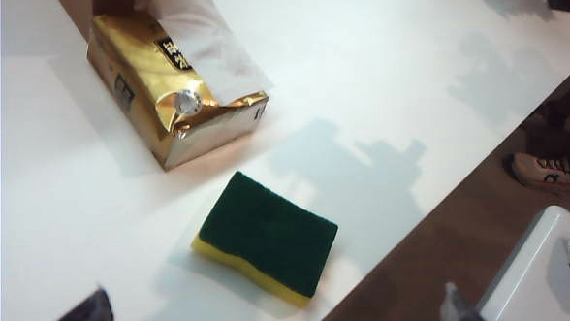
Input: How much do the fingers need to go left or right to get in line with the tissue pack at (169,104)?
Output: 11.3 cm left
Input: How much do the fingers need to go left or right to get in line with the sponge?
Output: 4.3 cm left
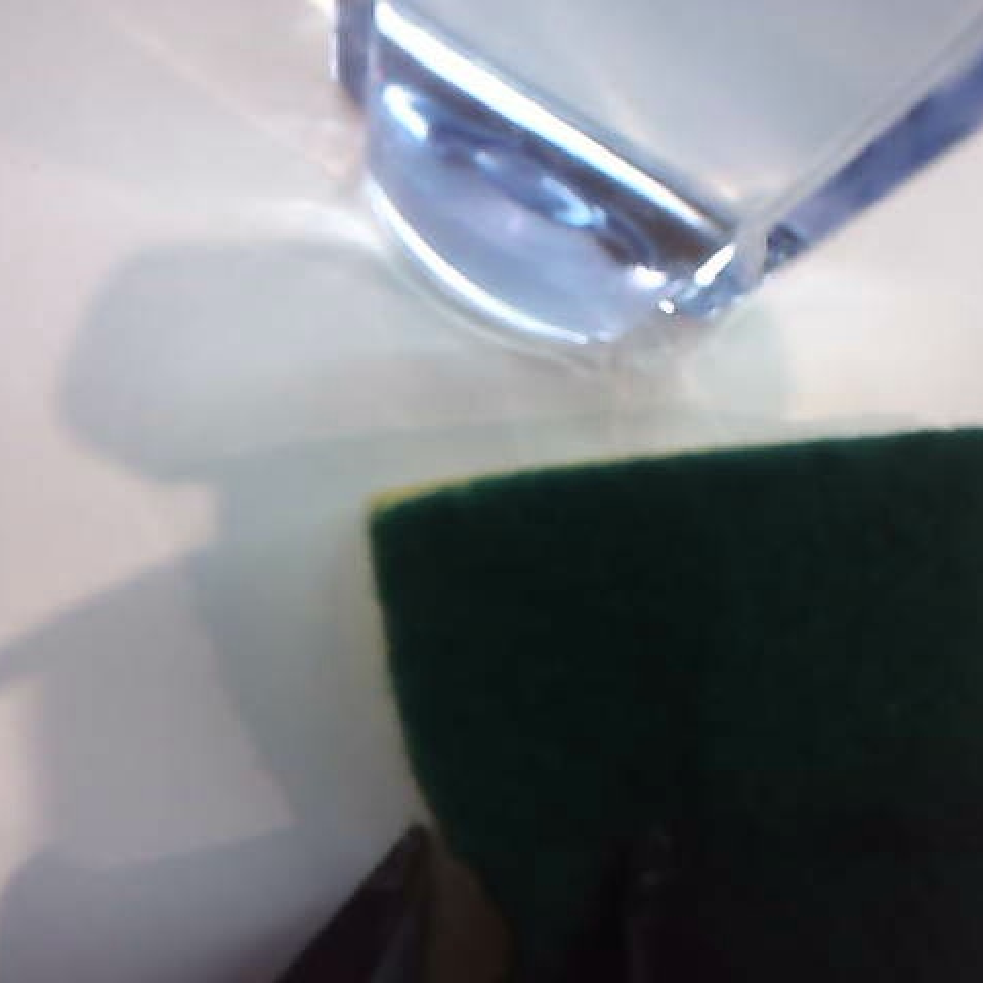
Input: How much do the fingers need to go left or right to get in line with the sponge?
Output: 2.6 cm right
